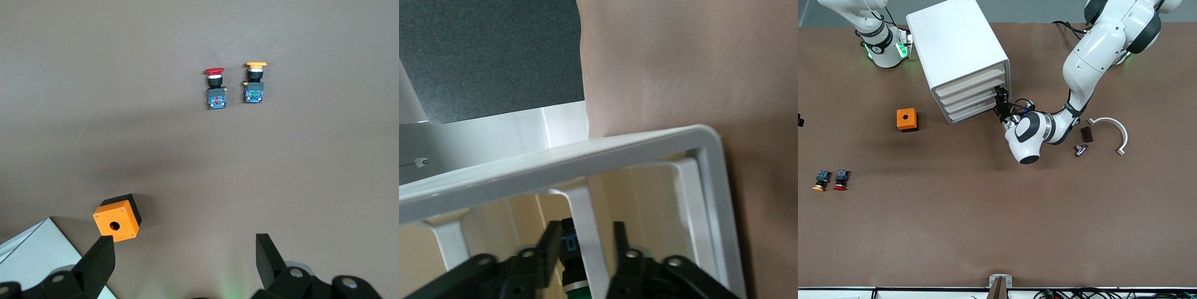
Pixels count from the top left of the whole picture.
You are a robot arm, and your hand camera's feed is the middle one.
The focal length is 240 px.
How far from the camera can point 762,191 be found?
0.129m

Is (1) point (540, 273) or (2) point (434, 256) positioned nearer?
(1) point (540, 273)

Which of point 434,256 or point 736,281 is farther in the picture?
point 434,256

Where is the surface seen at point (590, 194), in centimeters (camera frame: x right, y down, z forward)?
(-0.5, 2.3, 13.2)

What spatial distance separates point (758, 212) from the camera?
0.135 meters

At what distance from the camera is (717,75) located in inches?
5.69

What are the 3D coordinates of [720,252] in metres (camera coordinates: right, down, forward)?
(0.073, 0.061, 0.145)

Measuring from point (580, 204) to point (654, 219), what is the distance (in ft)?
0.277

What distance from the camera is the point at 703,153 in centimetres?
14.0

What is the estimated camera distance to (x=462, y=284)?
94mm

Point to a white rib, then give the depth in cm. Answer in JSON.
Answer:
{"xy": [578, 201], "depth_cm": 13.0}

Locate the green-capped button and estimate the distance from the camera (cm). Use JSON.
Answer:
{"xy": [569, 264], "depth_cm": 23.3}

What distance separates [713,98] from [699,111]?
0.017 m

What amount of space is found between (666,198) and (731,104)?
73 millimetres

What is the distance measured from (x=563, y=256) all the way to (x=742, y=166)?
180 millimetres

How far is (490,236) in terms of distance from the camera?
0.523ft

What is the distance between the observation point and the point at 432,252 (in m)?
0.177

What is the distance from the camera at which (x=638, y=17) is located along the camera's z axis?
9.01 inches
